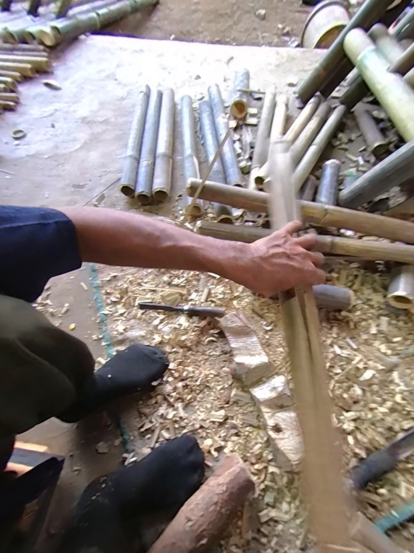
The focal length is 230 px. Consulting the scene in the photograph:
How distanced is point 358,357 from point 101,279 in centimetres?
70.6

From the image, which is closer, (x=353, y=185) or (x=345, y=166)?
(x=353, y=185)

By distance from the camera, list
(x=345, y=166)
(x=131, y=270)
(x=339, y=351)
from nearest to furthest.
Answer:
1. (x=339, y=351)
2. (x=131, y=270)
3. (x=345, y=166)

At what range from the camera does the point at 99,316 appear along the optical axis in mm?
623

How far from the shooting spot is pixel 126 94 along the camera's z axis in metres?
1.070

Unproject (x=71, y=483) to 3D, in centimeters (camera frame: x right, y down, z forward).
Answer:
(-27.9, 42.5, 47.6)

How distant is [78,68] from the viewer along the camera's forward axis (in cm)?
119.2

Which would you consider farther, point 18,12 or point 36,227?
point 18,12

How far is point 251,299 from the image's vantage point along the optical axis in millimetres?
640

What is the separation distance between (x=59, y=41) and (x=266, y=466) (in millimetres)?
1976

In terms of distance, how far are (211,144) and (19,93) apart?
94.6 cm

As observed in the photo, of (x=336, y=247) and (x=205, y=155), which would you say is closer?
(x=336, y=247)

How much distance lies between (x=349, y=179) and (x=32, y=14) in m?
1.864

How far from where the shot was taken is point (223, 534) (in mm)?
442

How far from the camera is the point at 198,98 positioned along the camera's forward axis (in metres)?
1.060

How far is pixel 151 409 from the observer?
532 mm

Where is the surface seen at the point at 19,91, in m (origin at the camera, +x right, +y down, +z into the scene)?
(-0.852, -0.838, 1.052)

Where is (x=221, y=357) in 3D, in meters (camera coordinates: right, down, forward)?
(0.036, 0.204, 0.584)

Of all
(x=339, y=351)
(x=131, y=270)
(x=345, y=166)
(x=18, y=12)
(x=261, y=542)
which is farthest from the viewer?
(x=18, y=12)

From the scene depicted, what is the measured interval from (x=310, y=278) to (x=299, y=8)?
260.2cm

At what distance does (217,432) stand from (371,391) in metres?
0.367

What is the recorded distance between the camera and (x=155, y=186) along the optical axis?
775 millimetres

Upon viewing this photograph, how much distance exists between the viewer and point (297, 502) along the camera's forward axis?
45.4 cm
